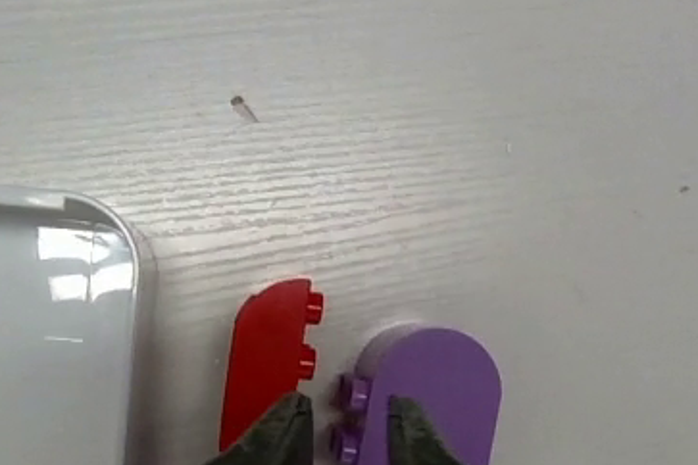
**After the wrist spins the camera half a turn around its viewing axis, where would the plain purple lego @ x=435, y=367 be relative to the red lego @ x=272, y=358: right or left?**
left

**Horizontally speaking, is the plain purple lego @ x=435, y=367 between the red lego @ x=272, y=358 and the left edge of the image?**
no

